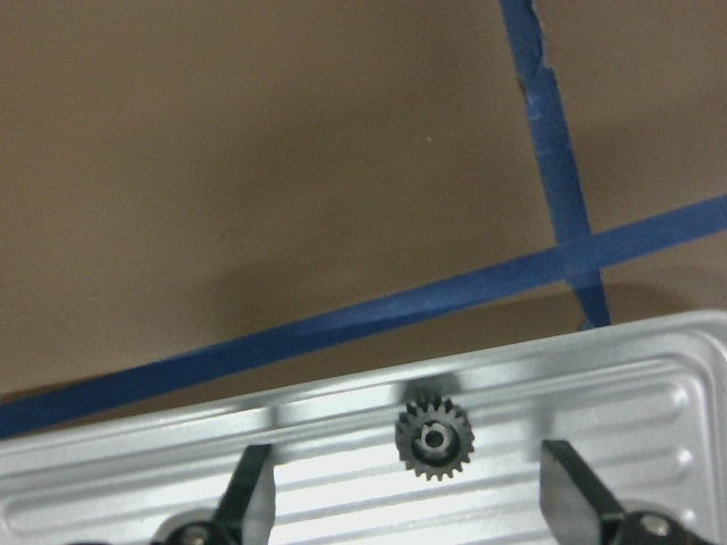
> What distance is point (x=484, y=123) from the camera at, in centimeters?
14.5 centimeters
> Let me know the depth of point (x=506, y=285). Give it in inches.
5.9 inches
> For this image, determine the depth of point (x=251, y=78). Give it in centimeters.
14.4 centimeters
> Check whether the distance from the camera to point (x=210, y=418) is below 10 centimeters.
no
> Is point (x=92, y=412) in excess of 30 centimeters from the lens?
no
